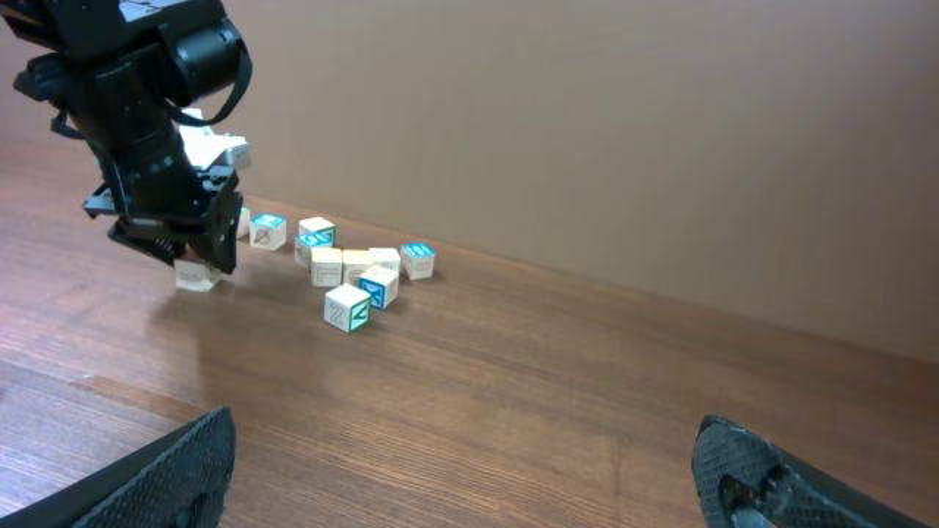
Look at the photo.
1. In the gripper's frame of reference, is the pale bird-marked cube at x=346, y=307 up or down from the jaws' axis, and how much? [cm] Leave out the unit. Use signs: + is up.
-14
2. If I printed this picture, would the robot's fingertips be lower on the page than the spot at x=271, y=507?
no
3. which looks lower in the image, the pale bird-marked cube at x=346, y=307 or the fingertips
the fingertips
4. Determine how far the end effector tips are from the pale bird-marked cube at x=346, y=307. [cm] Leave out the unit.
34
